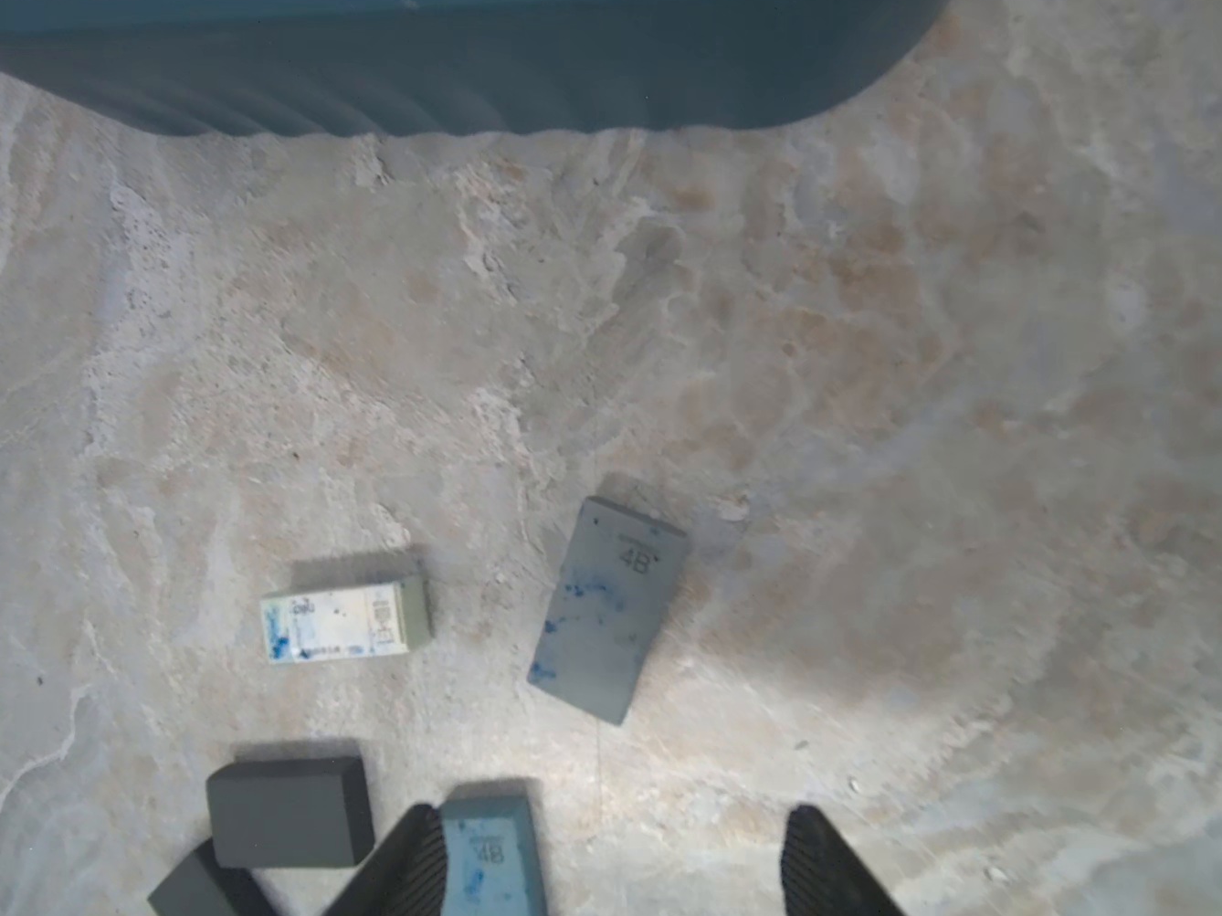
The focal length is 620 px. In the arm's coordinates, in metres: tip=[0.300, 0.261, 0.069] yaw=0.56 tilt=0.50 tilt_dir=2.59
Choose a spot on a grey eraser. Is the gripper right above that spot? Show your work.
Grey eraser: at (605, 612)
Spot straight below the gripper: (675, 712)
Error right in the image ≈ -0.015 m
Error up in the image ≈ 0.023 m
Image right, in the arm's axes = (cos(yaw), sin(yaw)) = (cos(0.56), sin(0.56)) = (0.847, 0.531)
Image up, in the arm's axes = (-sin(yaw), cos(yaw)) = (-0.531, 0.847)
Move = error right × image right + error up × image up = -0.015 × (0.847, 0.531) + 0.023 × (-0.531, 0.847) = (-0.025, 0.012) m
New position = tip + move = (0.300, 0.261) + (-0.025, 0.012) = (0.275, 0.273) m
Length of the move = √((-0.025)² + 0.012²) = 0.028 m
Lined up (within 0.02 m)? 0.028 ≥ 0.02, so no
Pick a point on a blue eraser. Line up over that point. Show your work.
Blue eraser: at (496, 895)
Spot straight below the gripper: (675, 712)
Error right in the image ≈ -0.043 m
Error up in the image ≈ -0.044 m
Image right, in the arm's axes = (cos(yaw), sin(yaw)) = (cos(0.56), sin(0.56)) = (0.847, 0.531)
Image up, in the arm's axes = (-sin(yaw), cos(yaw)) = (-0.531, 0.847)
Move = error right × image right + error up × image up = -0.043 × (0.847, 0.531) + (-0.044) × (-0.531, 0.847) = (-0.013, -0.060) m
New position = tip + move = (0.300, 0.261) + (-0.013, -0.060) = (0.287, 0.201) m
Length of the move = √((-0.013)² + (-0.060)²) = 0.061 m
Lined up before moving (within 0.02 m)? 0.061 ≥ 0.02, so no
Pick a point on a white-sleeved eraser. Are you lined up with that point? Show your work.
White-sleeved eraser: at (345, 621)
Spot straight below the gripper: (675, 712)
Error right in the image ≈ -0.080 m
Error up in the image ≈ 0.019 m
Image right, in the arm's axes = (cos(yaw), sin(yaw)) = (cos(0.56), sin(0.56)) = (0.847, 0.531)
Image up, in the arm's axes = (-sin(yaw), cos(yaw)) = (-0.531, 0.847)
Move = error right × image right + error up × image up = -0.080 × (0.847, 0.531) + 0.019 × (-0.531, 0.847) = (-0.078, -0.026) m
New position = tip + move = (0.300, 0.261) + (-0.078, -0.026) = (0.222, 0.235) m
Length of the move = √((-0.078)² + (-0.026)²) = 0.082 m
Lined up (within 0.02 m)? 0.082 ≥ 0.02, so no
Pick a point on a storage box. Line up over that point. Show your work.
Storage box: at (446, 67)
Spot straight below the gripper: (675, 712)
Error right in the image ≈ -0.033 m
Error up in the image ≈ 0.117 m
Image right, in the arm's axes = (cos(yaw), sin(yaw)) = (cos(0.56), sin(0.56)) = (0.847, 0.531)
Image up, in the arm's axes = (-sin(yaw), cos(yaw)) = (-0.531, 0.847)
Move = error right × image right + error up × image up = -0.033 × (0.847, 0.531) + 0.117 × (-0.531, 0.847) = (-0.090, 0.082) m
New position = tip + move = (0.300, 0.261) + (-0.090, 0.082) = (0.210, 0.343) m
Length of the move = √((-0.090)² + 0.082²) = 0.122 m
Lined up before moving (within 0.02 m)? 0.122 ≥ 0.02, so no
